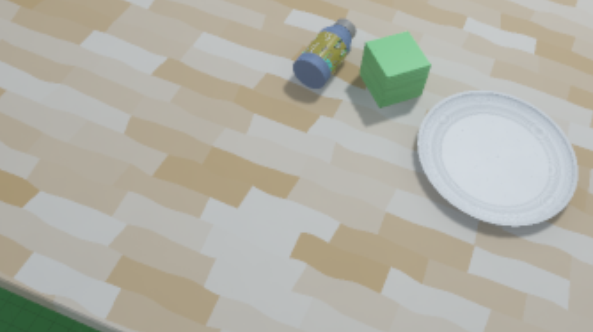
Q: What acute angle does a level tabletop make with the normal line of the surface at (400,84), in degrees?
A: 1
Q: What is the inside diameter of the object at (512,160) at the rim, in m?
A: 0.180
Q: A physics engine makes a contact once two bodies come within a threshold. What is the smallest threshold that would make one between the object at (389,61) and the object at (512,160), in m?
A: 0.026
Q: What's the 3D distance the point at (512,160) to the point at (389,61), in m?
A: 0.185
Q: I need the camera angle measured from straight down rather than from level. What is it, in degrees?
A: 33
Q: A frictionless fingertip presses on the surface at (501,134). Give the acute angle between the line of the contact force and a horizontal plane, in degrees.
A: 90
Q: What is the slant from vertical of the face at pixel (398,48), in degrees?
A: 90
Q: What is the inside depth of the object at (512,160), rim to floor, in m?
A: 0.010
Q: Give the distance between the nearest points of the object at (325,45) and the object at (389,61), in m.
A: 0.021
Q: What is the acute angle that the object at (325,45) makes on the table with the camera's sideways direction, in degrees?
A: 59
